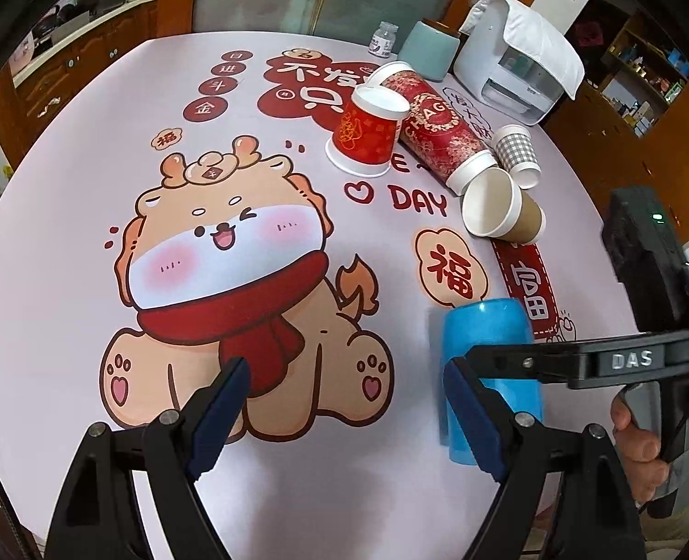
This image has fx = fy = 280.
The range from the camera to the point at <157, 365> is 14.9 cm.
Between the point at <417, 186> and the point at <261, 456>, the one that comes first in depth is the point at <261, 456>.
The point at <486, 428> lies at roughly 7.0 cm from the camera.
